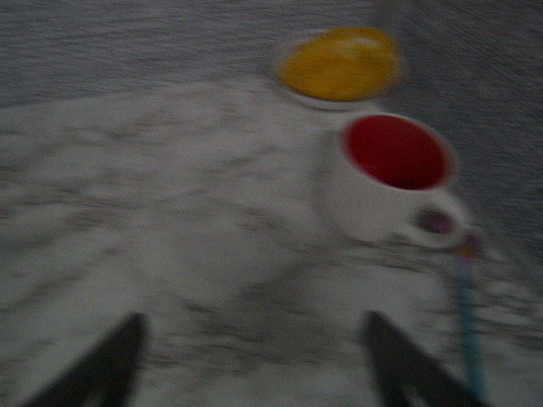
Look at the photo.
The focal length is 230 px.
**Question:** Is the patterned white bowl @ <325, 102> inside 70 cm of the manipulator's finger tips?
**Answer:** Yep.

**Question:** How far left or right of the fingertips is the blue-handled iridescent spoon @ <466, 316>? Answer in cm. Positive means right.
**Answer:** 16.8

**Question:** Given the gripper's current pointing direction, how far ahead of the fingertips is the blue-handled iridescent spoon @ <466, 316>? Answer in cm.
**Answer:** 6.1

